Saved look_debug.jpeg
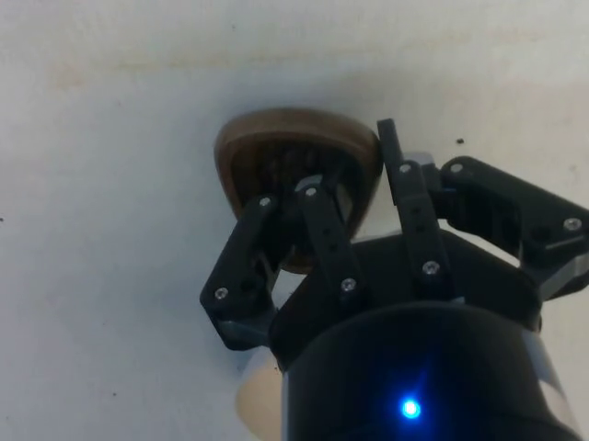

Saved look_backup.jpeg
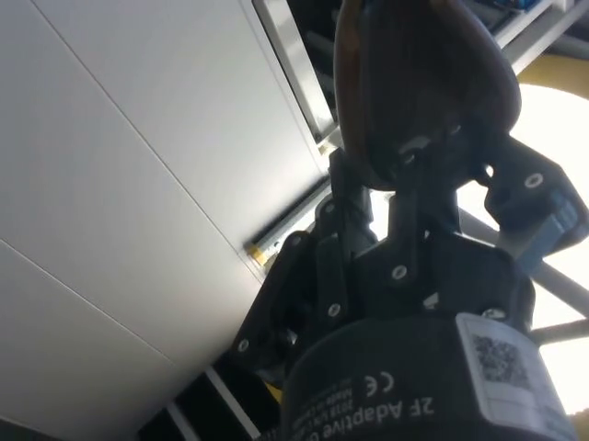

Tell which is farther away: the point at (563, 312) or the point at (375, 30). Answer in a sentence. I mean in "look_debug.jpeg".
Ranking the point at (563, 312) and the point at (375, 30) by depth, the farther comes out as the point at (563, 312).
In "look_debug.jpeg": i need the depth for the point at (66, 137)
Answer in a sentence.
Seen from the camera, the point at (66, 137) lies at a depth of 326 mm.
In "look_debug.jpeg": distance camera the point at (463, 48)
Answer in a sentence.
Seen from the camera, the point at (463, 48) lies at a depth of 273 mm.
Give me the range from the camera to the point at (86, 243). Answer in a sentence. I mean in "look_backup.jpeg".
In camera coordinates, the point at (86, 243) has a depth of 1643 mm.
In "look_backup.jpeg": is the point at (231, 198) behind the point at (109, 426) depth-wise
No.
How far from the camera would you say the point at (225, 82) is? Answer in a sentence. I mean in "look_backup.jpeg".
The estimated depth of the point at (225, 82) from the camera is 1577 mm.
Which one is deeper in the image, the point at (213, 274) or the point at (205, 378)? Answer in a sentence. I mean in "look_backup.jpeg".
Of the point at (205, 378) and the point at (213, 274), the one with the larger depth is the point at (205, 378).
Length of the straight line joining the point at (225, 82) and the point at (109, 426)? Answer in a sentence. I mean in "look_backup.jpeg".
The 3D distance between the point at (225, 82) and the point at (109, 426) comes to 1589 mm.
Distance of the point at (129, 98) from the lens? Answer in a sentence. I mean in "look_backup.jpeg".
The camera is separated from the point at (129, 98) by 1434 mm.
